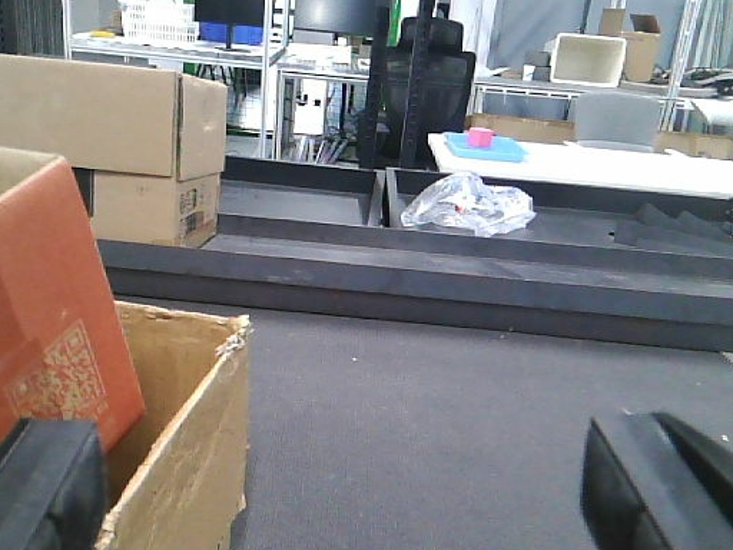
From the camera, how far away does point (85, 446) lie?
9.4 centimetres

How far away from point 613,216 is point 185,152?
1248 millimetres

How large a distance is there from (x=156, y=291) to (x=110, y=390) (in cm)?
56.5

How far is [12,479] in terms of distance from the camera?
0.087m

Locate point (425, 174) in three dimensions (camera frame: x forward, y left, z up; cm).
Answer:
(189.4, -15.9, 27.0)

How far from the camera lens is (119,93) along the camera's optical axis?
870 mm

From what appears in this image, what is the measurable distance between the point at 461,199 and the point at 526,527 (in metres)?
1.165

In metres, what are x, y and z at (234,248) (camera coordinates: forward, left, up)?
(1.092, 0.206, 0.041)

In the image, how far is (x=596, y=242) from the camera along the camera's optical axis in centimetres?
159.3

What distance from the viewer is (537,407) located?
77.3 centimetres

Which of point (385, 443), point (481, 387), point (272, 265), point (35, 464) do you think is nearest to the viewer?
point (35, 464)

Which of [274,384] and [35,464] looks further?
[274,384]

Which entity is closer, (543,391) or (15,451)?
(15,451)

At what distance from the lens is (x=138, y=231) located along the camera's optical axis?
0.936m

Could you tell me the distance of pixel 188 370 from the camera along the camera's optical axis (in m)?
0.476

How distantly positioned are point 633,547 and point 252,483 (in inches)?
21.84

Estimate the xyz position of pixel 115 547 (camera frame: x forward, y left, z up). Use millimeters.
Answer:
(277, 99, -108)

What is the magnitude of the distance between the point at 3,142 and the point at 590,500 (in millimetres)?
942

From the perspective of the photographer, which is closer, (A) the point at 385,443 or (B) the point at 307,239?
(A) the point at 385,443

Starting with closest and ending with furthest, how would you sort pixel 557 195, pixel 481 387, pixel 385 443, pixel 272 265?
pixel 385 443, pixel 481 387, pixel 272 265, pixel 557 195

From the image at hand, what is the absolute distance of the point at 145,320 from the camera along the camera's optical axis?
47.0 centimetres

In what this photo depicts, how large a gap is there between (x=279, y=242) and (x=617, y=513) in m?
1.076

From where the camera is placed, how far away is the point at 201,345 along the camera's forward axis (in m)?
0.469
